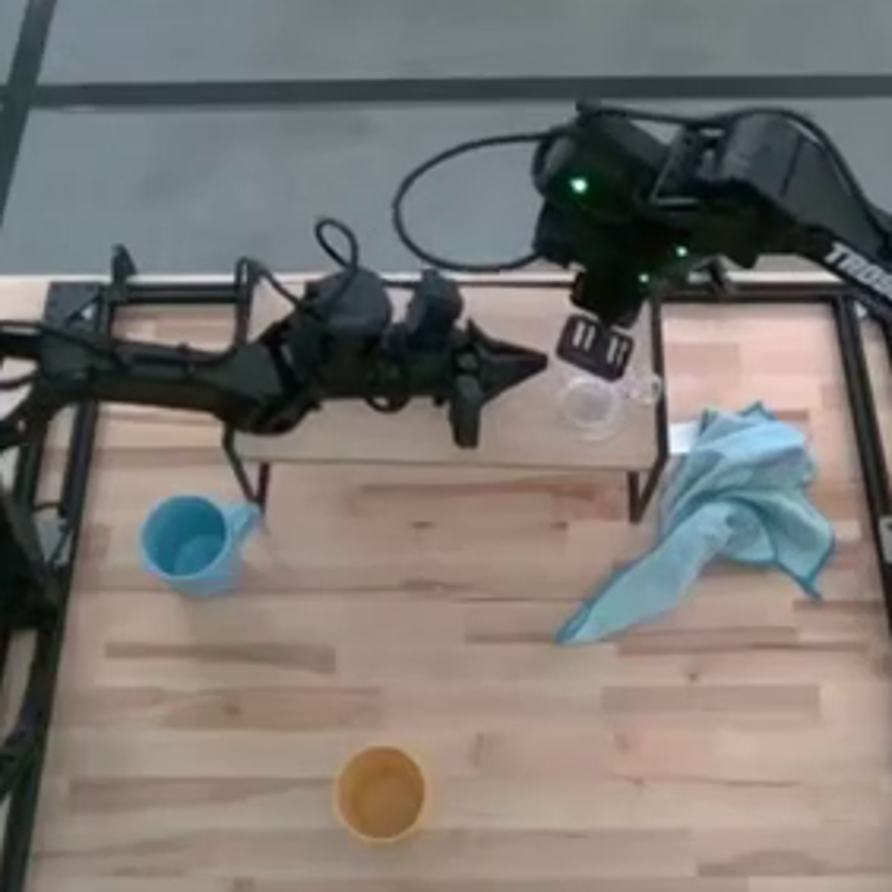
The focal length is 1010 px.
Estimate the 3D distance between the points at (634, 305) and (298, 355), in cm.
27.8
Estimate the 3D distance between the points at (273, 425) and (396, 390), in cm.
11.1
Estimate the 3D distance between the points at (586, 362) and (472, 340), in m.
0.169
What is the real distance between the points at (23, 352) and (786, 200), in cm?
53.8
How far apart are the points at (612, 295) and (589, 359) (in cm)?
5.5
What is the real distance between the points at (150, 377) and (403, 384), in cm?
22.0
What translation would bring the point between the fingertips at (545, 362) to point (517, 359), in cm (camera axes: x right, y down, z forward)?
-2.7, -0.1, -1.9
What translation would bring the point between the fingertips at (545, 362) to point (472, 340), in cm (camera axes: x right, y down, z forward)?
-6.7, -1.9, -1.5
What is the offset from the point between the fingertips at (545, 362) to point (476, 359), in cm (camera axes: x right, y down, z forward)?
-6.5, 0.0, -4.2
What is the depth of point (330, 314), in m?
0.798
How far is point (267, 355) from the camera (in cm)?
85.4
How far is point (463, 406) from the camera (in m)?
0.821
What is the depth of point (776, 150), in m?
0.613
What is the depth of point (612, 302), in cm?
77.3
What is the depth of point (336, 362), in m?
0.835
